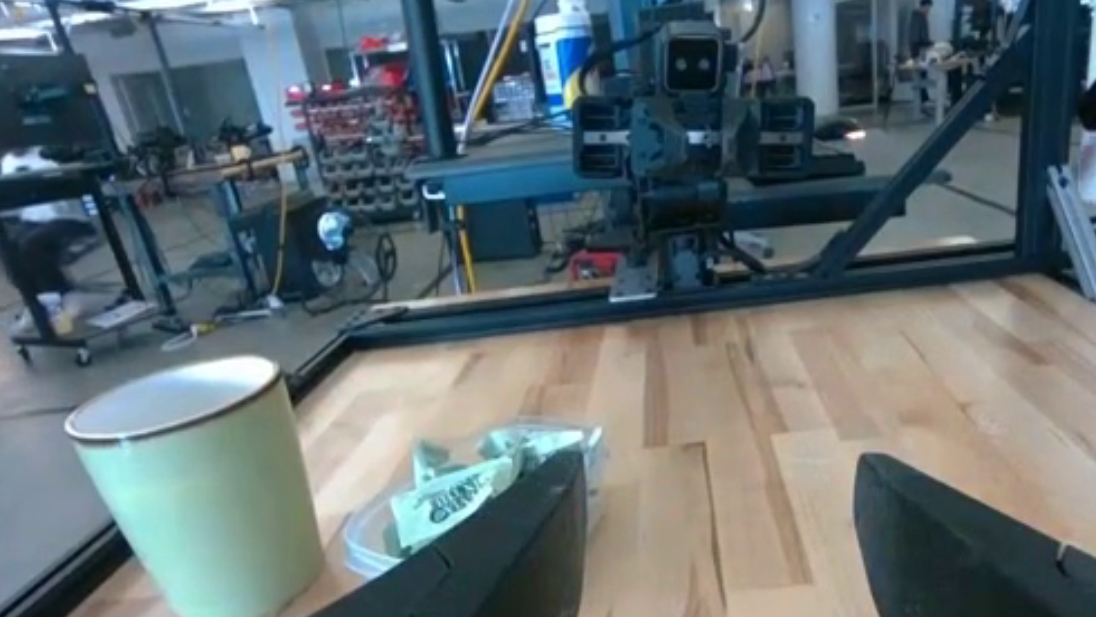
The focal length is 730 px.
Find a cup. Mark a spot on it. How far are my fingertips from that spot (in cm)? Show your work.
Where the fingertips would meet: at (724, 484), depth: about 11.0 cm
Cup: at (186, 439), depth: about 27.2 cm
Ahead = object depth - fingertip depth = 27.2 - 11.0 = 16.2 cm
Right of the fingertips: about -18.8 cm
Down from the fingertips: about 1.2 cm
Straight-line distance = sqrt(ahead^2 + right^2 + down^2) = sqrt(16.2^2 + (-18.8)^2 + 1.2^2) = 24.8 cm
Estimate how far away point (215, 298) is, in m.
3.240
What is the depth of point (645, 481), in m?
0.361
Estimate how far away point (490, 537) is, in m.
0.076
